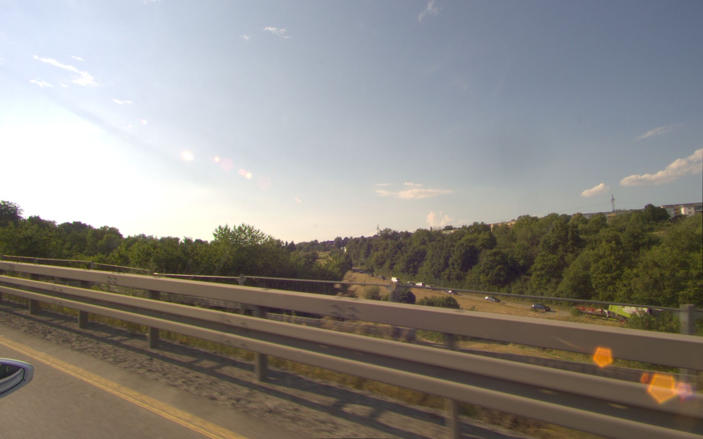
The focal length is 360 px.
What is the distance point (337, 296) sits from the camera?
139 feet

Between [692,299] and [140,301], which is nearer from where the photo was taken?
[140,301]

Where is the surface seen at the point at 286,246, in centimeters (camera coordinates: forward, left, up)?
(4852, 886, -265)

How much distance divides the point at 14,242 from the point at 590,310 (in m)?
94.4

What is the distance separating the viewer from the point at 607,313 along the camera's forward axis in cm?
7396

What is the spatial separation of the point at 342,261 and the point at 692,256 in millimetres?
76370

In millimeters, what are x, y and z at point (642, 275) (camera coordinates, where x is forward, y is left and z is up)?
(76386, -61623, -10045)

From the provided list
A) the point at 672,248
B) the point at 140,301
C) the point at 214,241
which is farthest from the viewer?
the point at 672,248

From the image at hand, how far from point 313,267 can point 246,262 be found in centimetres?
829

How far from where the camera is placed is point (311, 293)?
4172 cm

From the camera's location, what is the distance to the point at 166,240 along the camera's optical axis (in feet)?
122

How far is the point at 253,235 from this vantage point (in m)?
46.0

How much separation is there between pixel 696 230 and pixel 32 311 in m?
110

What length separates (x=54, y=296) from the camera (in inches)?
222

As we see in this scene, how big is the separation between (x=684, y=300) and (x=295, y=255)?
77.0 metres

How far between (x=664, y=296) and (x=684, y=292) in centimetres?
322

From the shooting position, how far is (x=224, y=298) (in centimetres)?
3712

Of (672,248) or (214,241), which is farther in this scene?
(672,248)

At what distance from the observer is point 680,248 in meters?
79.2

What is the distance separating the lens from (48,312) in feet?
22.8

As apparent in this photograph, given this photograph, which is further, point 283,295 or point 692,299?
point 692,299

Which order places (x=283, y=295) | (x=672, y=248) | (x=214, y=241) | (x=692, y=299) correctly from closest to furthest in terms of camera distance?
(x=283, y=295)
(x=214, y=241)
(x=692, y=299)
(x=672, y=248)

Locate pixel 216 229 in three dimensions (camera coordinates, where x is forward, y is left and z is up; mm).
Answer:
(45603, 17112, -387)
